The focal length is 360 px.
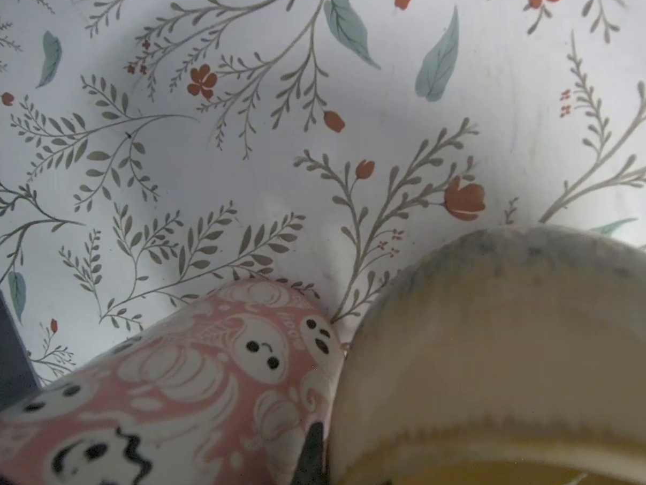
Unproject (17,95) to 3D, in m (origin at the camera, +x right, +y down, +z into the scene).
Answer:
(-0.167, -0.075, 0.204)

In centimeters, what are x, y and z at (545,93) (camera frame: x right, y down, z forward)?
(8.1, -5.1, 12.8)

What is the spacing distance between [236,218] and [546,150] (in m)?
0.135

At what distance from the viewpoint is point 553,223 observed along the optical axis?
0.135m

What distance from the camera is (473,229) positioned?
144mm

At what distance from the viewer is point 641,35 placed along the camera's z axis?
11.6 cm

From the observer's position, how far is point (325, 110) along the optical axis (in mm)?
154

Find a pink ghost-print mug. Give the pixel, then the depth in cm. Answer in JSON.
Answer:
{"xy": [181, 417], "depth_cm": 8.9}

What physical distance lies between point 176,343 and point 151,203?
0.102 meters

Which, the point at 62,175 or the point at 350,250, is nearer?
the point at 350,250

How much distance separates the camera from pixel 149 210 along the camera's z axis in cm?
19.2

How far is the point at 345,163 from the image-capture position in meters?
0.155

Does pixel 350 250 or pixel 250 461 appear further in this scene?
pixel 350 250

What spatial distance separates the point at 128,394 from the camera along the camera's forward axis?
9.0 centimetres

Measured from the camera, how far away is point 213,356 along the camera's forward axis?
10.9cm

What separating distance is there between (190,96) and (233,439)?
0.142 meters

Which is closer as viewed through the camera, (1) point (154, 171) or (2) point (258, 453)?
(2) point (258, 453)

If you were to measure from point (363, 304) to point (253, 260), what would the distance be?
0.057 meters
